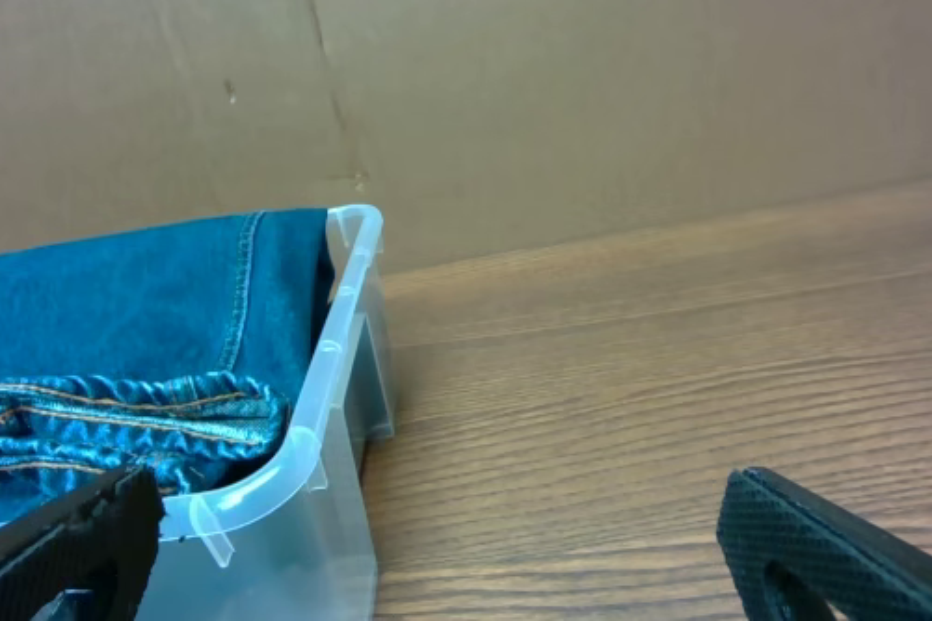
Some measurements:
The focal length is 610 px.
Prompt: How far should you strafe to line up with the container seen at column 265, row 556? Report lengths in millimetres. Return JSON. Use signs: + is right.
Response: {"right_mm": -62}

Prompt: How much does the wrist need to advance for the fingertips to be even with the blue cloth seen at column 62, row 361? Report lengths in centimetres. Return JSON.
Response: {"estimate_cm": 20.2}

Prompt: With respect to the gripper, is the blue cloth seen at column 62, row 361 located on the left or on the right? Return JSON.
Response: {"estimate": "left"}

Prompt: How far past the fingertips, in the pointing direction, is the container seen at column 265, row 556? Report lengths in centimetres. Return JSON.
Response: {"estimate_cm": 8.1}

